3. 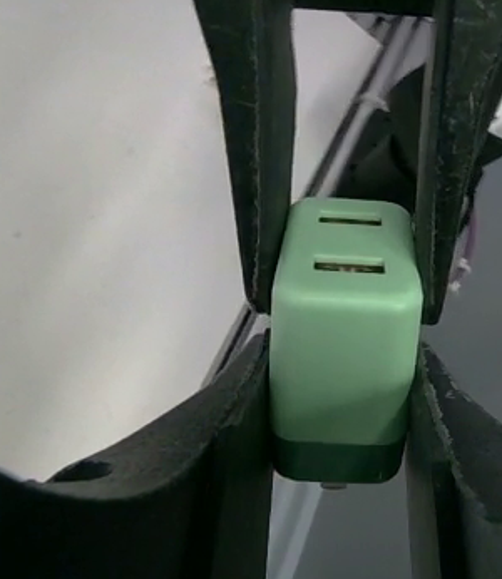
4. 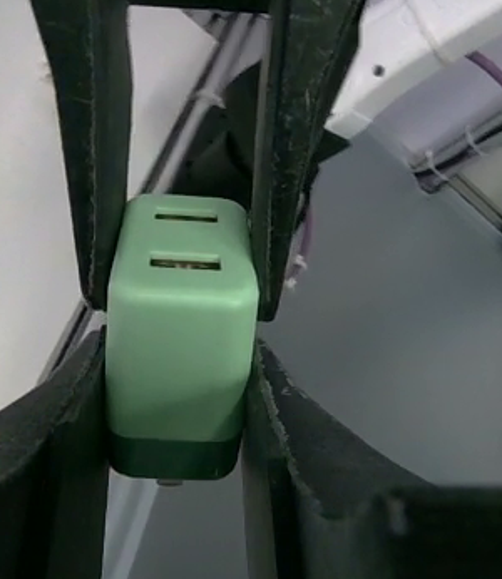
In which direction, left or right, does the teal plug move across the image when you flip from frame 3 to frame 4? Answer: Left.
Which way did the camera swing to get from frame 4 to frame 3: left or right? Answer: Left.
